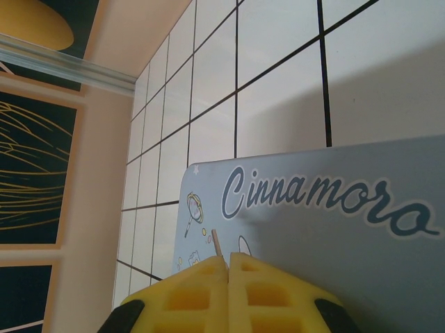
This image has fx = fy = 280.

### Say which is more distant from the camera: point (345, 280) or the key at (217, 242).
the key at (217, 242)

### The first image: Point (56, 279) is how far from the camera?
55.8 centimetres

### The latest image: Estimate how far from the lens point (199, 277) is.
7.4 centimetres

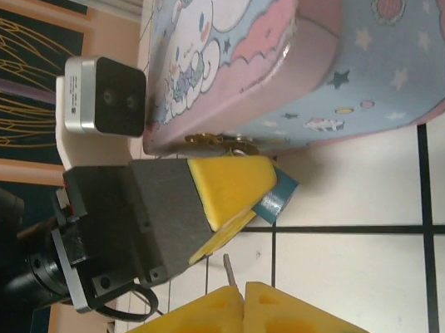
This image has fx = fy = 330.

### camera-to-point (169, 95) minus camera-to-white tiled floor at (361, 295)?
3.8 centimetres

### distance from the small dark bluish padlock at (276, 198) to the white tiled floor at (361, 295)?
5.8 centimetres

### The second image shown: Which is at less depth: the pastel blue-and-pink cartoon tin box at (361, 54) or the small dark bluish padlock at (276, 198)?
the pastel blue-and-pink cartoon tin box

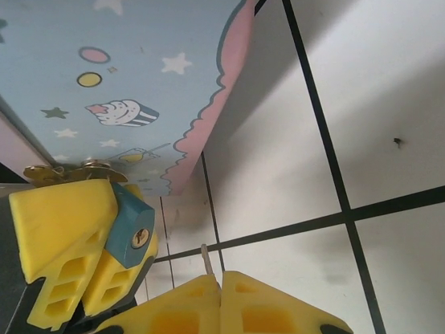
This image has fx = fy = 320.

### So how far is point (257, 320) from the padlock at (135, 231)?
5.8 centimetres

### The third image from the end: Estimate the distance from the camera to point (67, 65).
61.8 centimetres

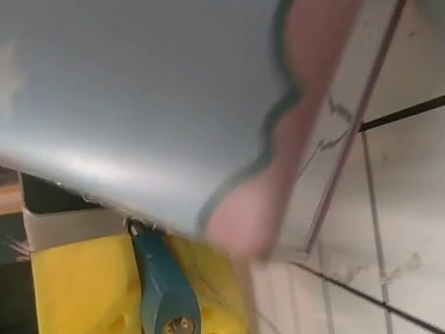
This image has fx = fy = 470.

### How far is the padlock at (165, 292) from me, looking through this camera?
10.1 centimetres

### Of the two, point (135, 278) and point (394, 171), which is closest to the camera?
point (135, 278)

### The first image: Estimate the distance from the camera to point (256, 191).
10.4 centimetres

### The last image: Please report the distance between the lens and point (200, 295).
11.3 centimetres

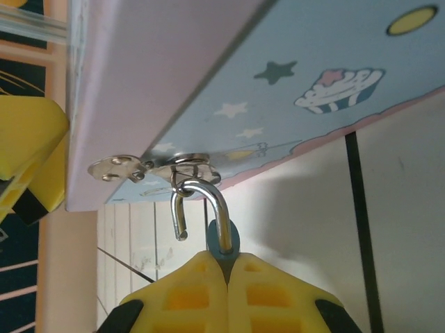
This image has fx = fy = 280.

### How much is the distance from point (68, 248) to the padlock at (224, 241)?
64.1 centimetres

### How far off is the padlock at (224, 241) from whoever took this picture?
9.2 centimetres

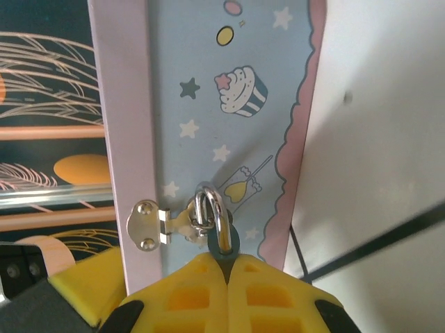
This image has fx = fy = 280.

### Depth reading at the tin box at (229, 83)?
9.8 centimetres

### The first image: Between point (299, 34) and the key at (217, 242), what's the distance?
17.0 centimetres

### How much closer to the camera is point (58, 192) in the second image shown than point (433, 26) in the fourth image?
3.2 centimetres

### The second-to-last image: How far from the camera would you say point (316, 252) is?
9.5 centimetres

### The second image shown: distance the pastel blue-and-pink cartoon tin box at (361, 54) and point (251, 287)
7.1 centimetres

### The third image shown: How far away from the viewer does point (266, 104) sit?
14.4 centimetres

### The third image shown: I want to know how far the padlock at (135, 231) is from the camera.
11.2 centimetres

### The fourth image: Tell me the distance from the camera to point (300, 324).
44.3 centimetres

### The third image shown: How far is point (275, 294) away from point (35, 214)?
8.8 centimetres

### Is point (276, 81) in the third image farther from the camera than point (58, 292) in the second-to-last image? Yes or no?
no

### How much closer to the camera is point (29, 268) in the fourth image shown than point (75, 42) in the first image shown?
39.9 centimetres

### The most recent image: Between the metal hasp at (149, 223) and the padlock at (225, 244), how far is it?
3.6 centimetres

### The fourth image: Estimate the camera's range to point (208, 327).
11.6 centimetres

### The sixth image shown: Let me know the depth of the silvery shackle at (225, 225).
9.6 centimetres

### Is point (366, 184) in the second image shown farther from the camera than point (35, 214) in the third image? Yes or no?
yes

